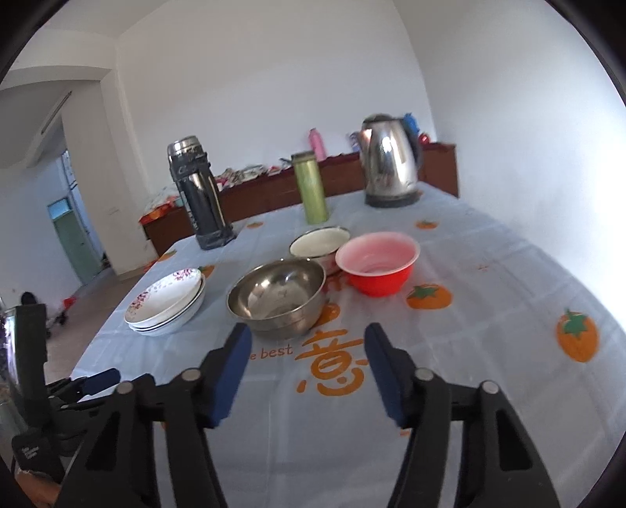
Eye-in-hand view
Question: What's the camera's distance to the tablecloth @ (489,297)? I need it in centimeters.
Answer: 24.3 cm

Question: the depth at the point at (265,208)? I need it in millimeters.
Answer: 2329 mm

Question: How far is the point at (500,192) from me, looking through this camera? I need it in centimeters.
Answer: 146.6 cm

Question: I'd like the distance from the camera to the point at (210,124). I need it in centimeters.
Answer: 225.6 cm

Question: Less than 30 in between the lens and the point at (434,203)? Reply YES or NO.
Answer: YES

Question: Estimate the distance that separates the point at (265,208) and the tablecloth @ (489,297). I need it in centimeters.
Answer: 227.4 cm

